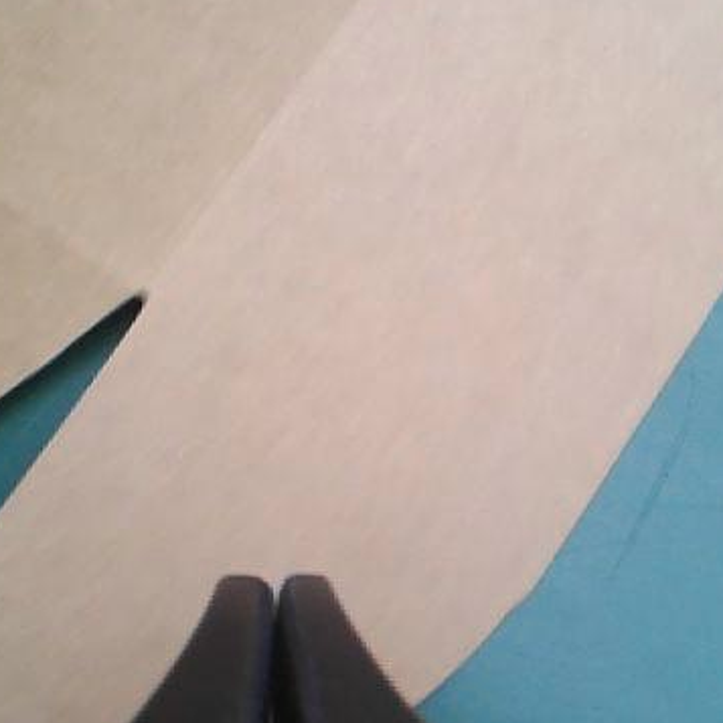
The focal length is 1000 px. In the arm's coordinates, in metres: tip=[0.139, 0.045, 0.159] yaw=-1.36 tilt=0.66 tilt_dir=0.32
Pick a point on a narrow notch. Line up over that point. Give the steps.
Narrow notch: at (132, 314)
Where the gripper would land: (295, 660)
Error right in the image ≈ -0.035 m
Error up in the image ≈ 0.070 m
Image right, in the arm's axes = (cos(yaw), sin(yaw)) = (cos(-1.36), sin(-1.36)) = (0.209, -0.978)
Image up, in the arm's axes = (-sin(yaw), cos(yaw)) = (0.978, 0.209)
Move = error right * image right + error up * image up = -0.035 * (0.209, -0.978) + 0.070 * (0.978, 0.209) = (0.061, 0.049) m
Goal = tip + move = (0.139, 0.045) + (0.061, 0.049) = (0.200, 0.094) m
Length of the move = sqrt(0.061^2 + 0.049^2) = 0.078 m
Lined up already (within 0.02 m)? 0.078 >= 0.02, so no
